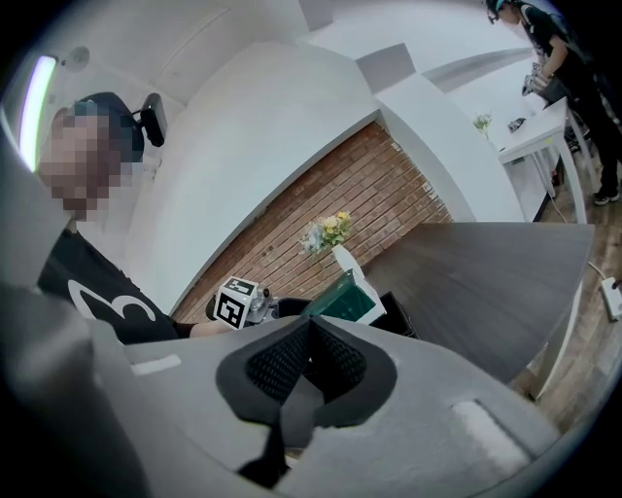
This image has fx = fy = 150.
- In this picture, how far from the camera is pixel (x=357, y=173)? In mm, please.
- 781mm
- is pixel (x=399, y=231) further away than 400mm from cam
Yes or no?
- Yes
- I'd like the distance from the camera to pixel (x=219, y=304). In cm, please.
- 21.7cm
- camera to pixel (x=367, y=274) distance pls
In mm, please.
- 673mm
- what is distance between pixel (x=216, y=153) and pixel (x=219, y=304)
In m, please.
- 1.110m
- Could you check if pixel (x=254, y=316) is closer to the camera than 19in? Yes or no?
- Yes
